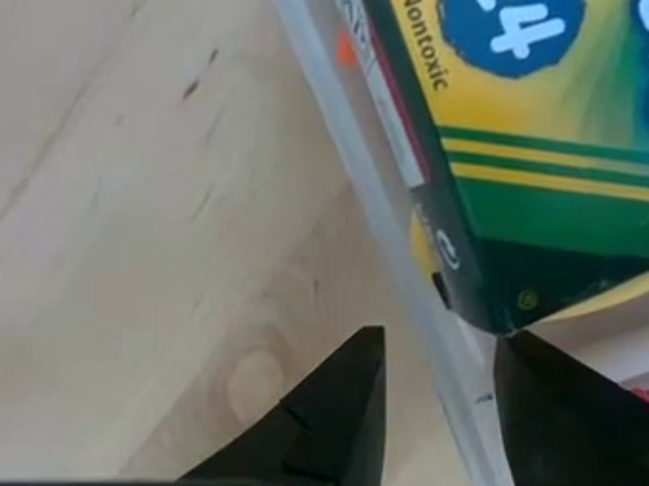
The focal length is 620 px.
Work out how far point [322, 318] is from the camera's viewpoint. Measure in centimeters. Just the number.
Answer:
12.6
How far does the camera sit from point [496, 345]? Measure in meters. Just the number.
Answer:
0.095
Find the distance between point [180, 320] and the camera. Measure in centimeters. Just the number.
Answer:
12.7
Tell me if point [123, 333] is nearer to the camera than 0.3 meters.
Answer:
yes
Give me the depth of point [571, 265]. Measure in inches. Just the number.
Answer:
3.4
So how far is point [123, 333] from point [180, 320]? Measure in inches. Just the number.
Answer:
0.5
